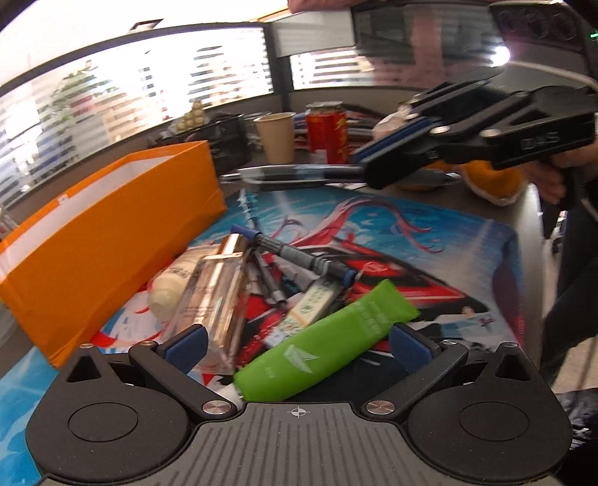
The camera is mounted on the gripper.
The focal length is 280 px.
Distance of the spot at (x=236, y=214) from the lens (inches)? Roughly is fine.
roughly 13 in
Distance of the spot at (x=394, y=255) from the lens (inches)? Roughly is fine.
roughly 10 in
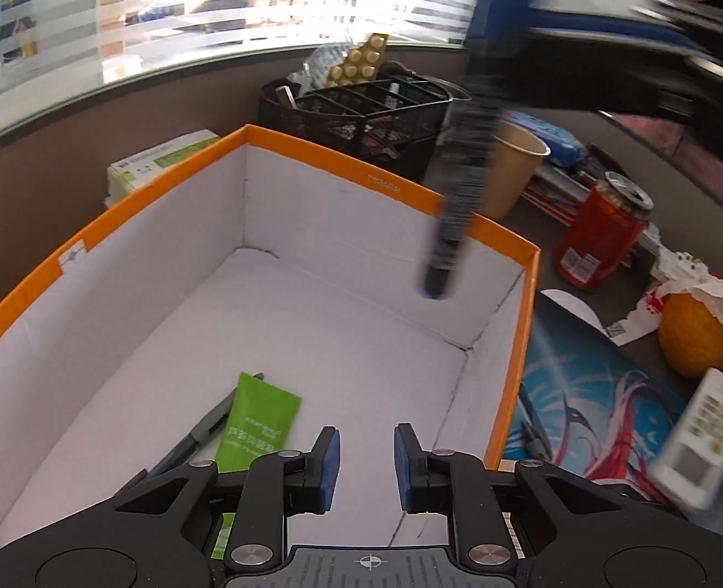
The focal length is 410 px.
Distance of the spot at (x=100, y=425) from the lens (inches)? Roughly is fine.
roughly 7 in
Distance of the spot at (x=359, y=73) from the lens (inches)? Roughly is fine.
roughly 13 in
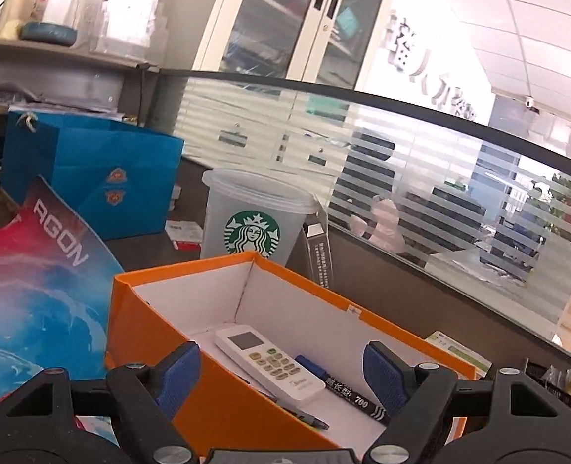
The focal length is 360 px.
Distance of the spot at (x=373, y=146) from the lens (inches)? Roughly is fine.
roughly 21 in
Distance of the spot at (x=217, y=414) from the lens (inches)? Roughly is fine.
roughly 9 in
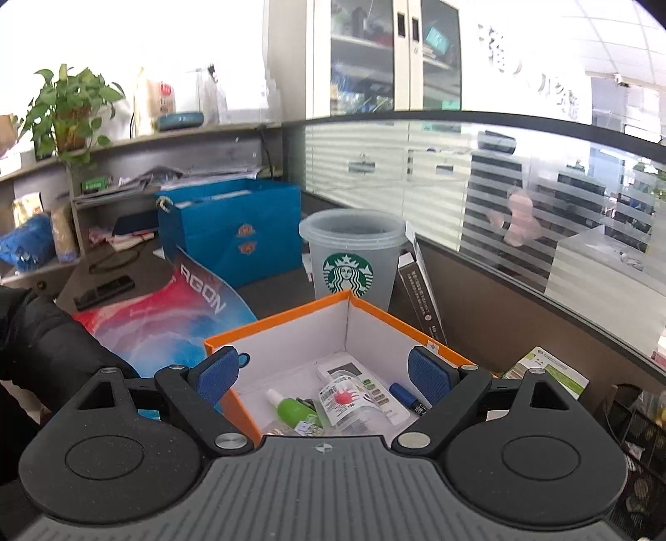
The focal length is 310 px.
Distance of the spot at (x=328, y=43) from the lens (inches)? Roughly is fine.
roughly 31 in
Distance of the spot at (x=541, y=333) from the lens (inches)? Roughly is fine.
roughly 13 in
